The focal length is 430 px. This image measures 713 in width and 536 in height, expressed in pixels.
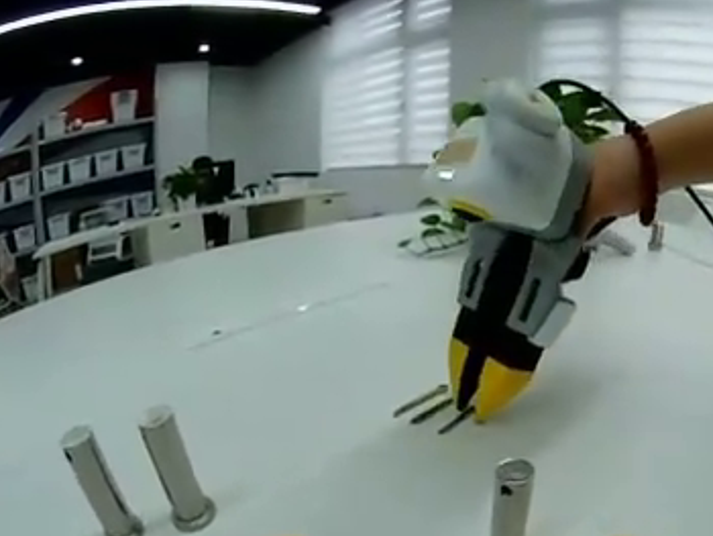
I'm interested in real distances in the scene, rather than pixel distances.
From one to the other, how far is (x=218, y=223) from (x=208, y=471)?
3.779 meters

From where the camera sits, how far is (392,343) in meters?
0.399

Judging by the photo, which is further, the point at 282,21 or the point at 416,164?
the point at 282,21

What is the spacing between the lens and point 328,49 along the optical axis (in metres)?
4.205

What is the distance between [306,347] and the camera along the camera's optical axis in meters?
0.406

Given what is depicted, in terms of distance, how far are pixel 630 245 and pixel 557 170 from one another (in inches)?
30.08

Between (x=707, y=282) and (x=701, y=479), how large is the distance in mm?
612

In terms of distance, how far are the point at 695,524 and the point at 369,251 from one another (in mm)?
744

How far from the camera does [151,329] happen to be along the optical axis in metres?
0.506

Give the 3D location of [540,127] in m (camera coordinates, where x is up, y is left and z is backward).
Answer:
(0.068, -0.080, -0.178)

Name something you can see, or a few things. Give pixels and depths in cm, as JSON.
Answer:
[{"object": "cotter pin", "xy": [430, 412], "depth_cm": 27.7}]

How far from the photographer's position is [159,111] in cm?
466.8

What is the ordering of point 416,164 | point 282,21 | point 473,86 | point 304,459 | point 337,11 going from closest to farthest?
point 304,459
point 473,86
point 416,164
point 337,11
point 282,21

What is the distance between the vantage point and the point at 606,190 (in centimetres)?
21.3

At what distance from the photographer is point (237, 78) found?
533.0 cm

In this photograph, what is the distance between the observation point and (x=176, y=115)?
480.8 cm

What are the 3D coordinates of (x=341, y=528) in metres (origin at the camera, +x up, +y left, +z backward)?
(-0.123, 0.012, -0.181)
